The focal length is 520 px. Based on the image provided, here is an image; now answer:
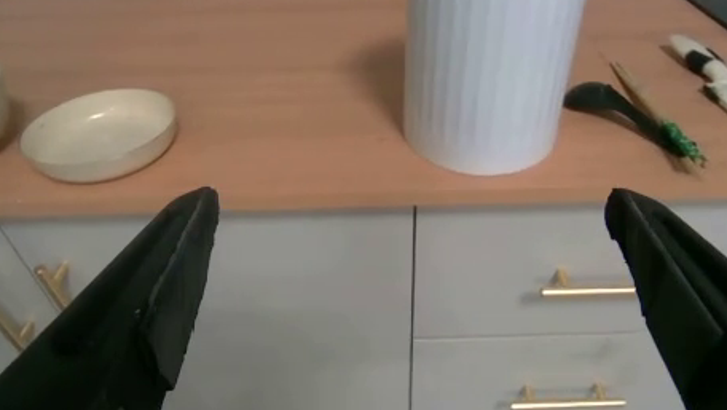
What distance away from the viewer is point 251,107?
1.827ft

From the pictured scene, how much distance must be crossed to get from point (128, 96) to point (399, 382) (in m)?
0.514

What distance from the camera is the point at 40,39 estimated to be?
2.350ft

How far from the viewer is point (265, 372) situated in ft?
2.405

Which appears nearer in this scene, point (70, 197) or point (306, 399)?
point (70, 197)

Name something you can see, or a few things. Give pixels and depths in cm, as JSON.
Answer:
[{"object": "drawers", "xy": [589, 287], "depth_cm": 58.5}, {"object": "dark spoon", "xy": [595, 96], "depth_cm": 51.7}]

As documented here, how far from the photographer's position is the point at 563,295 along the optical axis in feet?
1.921

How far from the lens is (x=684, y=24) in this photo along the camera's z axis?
2.236 ft

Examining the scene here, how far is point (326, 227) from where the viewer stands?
1.652 feet

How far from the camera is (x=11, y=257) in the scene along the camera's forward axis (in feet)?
1.747

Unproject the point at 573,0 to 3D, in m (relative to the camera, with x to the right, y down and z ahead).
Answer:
(0.156, -0.152, 0.387)

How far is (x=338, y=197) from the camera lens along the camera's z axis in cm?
46.2

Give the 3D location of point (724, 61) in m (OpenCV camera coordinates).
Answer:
(0.422, -0.168, 0.600)

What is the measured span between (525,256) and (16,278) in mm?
537

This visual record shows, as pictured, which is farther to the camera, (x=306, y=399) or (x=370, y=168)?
(x=306, y=399)

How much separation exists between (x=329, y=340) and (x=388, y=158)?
0.943ft

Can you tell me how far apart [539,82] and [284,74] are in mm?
305

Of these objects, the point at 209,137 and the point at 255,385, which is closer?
the point at 209,137
